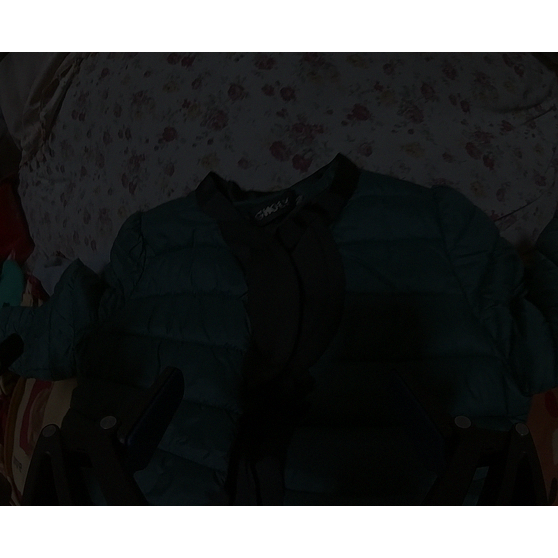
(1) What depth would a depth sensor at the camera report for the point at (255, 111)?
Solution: Around 25.3 centimeters.
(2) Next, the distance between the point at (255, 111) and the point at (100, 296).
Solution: Around 29.7 centimeters.
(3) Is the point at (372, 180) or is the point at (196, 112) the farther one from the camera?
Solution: The point at (196, 112).
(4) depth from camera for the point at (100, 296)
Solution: Around 24.8 centimeters.
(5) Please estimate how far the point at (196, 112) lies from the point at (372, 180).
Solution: Around 24.4 centimeters.
